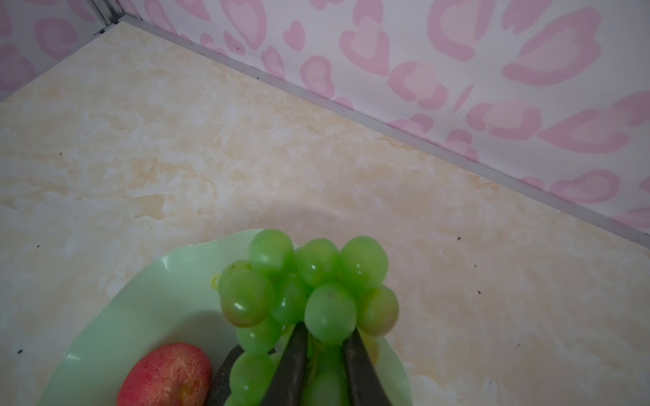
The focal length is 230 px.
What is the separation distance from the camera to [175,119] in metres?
0.303

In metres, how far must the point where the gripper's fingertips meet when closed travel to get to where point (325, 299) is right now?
0.030

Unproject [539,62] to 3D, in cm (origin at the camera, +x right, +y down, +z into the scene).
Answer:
(20.8, -12.7, 21.8)

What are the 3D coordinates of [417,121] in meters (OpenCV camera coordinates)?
(0.134, -0.109, 0.324)

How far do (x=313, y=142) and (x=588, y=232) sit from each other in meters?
0.351

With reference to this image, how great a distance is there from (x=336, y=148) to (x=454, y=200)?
0.158 meters

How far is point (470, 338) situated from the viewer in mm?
220

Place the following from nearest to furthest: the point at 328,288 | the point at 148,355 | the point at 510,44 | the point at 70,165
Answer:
the point at 328,288 → the point at 148,355 → the point at 510,44 → the point at 70,165

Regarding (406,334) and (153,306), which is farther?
(406,334)

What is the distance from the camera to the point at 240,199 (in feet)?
0.863

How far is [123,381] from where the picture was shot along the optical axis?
0.536 feet

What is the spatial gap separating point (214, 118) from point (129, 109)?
0.370 feet

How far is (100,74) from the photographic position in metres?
0.326

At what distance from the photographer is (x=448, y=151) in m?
0.322

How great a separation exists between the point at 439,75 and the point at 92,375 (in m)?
0.398

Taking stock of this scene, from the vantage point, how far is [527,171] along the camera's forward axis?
1.011 ft

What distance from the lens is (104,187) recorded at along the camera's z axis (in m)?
0.258

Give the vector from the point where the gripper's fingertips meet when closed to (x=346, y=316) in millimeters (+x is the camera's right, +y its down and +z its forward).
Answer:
(9, -17, -22)

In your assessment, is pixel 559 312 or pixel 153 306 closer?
pixel 153 306

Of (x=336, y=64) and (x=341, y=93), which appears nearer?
(x=336, y=64)

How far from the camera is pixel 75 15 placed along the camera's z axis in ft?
1.264

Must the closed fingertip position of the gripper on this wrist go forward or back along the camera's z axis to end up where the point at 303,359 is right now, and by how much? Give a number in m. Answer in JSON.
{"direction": "back", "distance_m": 0.019}

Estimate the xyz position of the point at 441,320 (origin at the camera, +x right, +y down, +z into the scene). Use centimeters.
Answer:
(11.7, 10.8, 22.5)

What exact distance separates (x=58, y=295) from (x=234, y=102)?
270 millimetres

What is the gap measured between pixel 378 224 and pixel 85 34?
59.2cm

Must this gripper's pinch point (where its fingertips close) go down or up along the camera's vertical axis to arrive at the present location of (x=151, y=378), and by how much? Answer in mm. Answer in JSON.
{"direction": "down", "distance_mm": 56}

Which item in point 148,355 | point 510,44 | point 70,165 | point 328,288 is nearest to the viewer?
point 328,288
